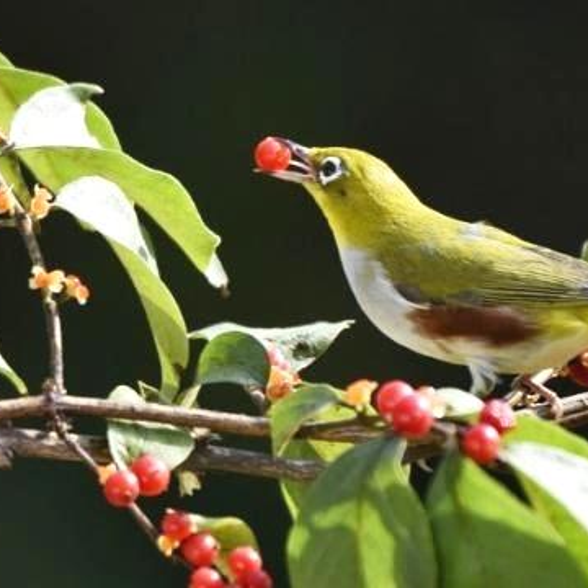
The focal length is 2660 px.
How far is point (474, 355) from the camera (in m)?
0.650
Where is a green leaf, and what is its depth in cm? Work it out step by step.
Position in the image: (138, 267)
Opposite edges: (87, 177), (180, 379)
Apparent size = √((180 − 87)² + (379 − 177)²) = 222 px
True size ≈ 4.7 cm
Depth = focal length × true size / apparent size = 2660 × 4.7 / 222 = 56.3 cm
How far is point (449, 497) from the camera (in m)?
0.510
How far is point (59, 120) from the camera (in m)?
0.583
